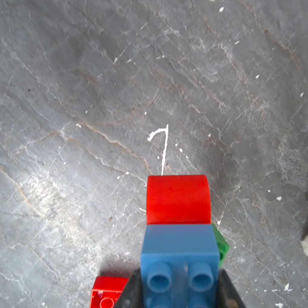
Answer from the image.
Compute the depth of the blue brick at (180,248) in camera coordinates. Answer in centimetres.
~8.0 cm
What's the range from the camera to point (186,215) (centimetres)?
~9.5 cm
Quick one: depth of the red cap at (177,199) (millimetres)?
~97 mm
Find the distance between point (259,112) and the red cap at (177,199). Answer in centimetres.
~16.5 cm
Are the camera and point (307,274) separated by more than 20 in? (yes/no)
no
